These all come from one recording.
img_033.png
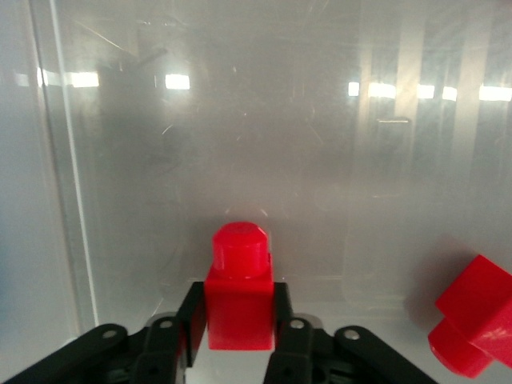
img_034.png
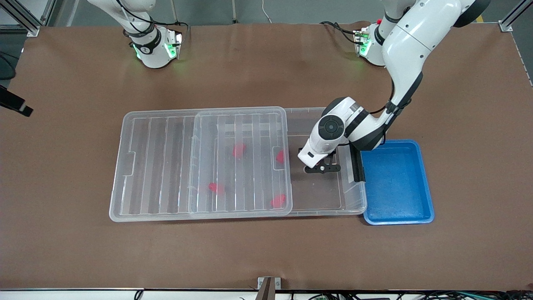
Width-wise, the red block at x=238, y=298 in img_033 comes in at 1.2 inches.
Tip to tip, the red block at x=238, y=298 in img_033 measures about 2.3 inches.
